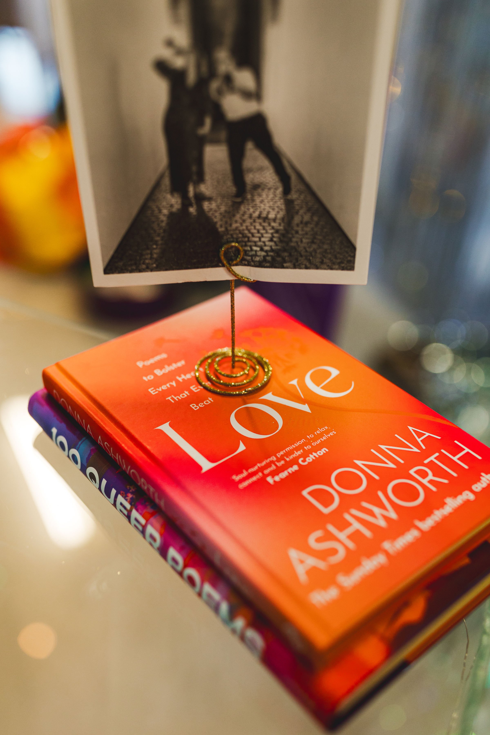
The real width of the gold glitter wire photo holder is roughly 2.9 cm.
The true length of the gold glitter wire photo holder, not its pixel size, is 6.5 cm.
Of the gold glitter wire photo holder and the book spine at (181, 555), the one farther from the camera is the gold glitter wire photo holder.
